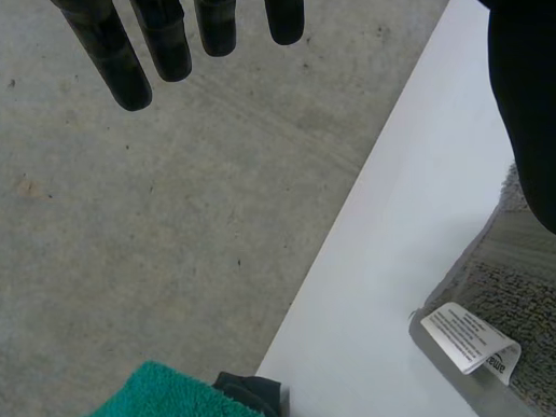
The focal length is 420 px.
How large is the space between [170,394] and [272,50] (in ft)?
1.733

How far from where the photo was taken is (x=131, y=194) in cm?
60.8

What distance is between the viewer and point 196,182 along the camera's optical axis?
620mm

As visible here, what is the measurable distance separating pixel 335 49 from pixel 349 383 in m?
0.490

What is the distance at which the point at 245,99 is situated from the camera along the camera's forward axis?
2.053 feet

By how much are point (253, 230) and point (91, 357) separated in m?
0.289

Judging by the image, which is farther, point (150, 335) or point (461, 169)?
point (150, 335)

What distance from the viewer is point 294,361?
500 millimetres

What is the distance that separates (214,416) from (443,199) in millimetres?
248

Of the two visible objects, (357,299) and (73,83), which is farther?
(73,83)

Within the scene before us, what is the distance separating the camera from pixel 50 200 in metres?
0.593

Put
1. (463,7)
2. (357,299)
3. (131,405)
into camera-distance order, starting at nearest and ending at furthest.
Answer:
(131,405) → (357,299) → (463,7)

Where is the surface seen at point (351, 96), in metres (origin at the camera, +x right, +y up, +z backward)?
(0.115, 0.174, -0.648)

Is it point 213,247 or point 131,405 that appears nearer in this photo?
point 131,405

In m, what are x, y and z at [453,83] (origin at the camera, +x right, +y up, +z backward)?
(0.195, 0.139, -0.458)

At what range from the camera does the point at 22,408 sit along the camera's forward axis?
597 millimetres

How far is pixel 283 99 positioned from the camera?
2.080ft

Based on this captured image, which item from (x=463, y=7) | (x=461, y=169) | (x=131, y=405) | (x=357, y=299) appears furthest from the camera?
(x=463, y=7)

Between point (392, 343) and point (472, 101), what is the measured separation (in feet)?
0.772

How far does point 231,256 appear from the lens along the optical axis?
630 mm

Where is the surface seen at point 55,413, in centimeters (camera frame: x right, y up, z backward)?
(-30.9, -28.5, -60.3)

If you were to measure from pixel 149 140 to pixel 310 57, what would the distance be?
0.270 metres

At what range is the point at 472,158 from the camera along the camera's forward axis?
337mm
